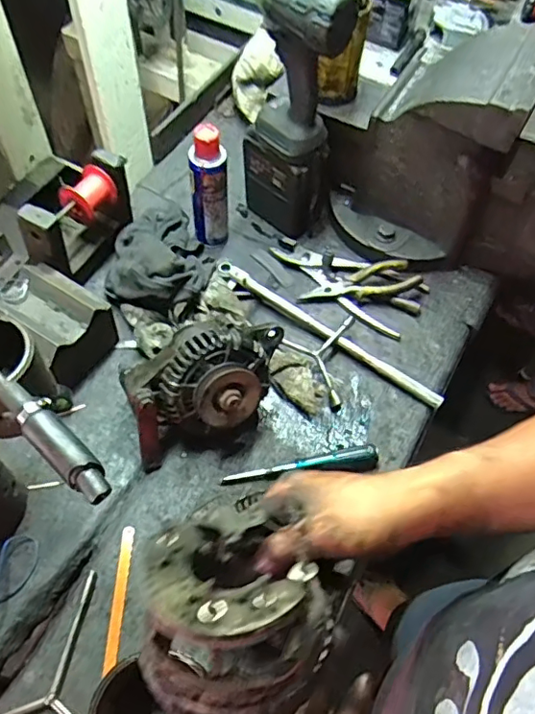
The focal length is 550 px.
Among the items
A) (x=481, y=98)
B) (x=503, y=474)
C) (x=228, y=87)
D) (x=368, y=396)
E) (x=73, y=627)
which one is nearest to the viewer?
(x=503, y=474)

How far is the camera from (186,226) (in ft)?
2.923

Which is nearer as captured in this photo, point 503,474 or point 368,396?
point 503,474

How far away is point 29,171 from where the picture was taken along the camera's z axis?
4.158 feet

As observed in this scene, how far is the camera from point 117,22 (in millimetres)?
944

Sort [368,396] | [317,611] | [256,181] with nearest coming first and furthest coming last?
1. [317,611]
2. [368,396]
3. [256,181]

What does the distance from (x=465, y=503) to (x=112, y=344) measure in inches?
20.91

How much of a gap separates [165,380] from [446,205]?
18.85 inches

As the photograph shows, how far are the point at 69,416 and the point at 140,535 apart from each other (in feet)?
0.595

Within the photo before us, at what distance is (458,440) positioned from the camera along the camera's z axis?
6.522 ft

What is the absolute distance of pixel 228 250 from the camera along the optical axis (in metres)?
0.877

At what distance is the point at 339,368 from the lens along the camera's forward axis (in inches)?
30.56

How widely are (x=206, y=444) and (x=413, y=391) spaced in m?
0.288

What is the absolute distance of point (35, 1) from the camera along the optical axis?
5.546ft

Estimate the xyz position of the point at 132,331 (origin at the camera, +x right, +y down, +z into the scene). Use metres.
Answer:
(-0.184, -0.030, 0.774)

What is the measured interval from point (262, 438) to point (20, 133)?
90.1 centimetres

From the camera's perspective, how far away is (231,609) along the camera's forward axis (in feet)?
0.946

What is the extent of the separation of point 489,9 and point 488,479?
1116 millimetres

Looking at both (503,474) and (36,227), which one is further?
(36,227)

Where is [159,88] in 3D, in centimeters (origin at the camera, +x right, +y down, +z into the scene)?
(-22.5, -54.9, 127.0)

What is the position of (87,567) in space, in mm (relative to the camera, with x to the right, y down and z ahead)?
(-206, 243, 609)

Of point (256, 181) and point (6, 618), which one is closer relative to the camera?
point (6, 618)

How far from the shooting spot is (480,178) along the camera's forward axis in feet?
2.525
